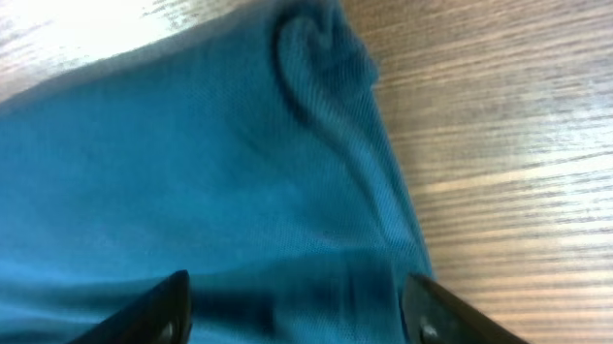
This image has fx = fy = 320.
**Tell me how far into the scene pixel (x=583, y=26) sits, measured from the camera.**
Its depth is about 3.5 in.

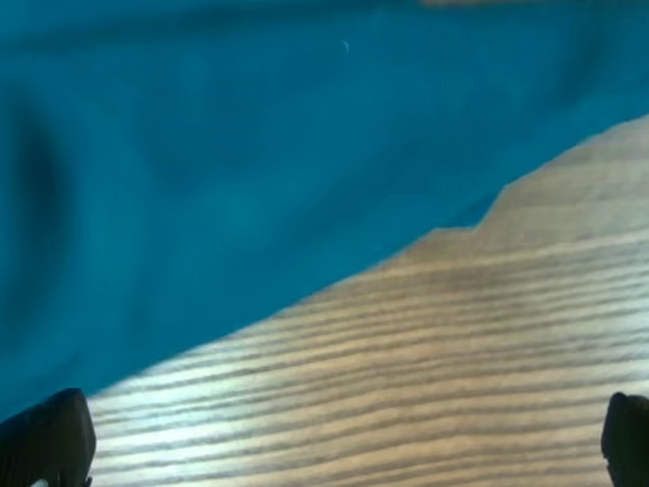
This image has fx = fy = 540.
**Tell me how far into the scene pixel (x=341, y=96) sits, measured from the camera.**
Its depth is about 6.8 in.

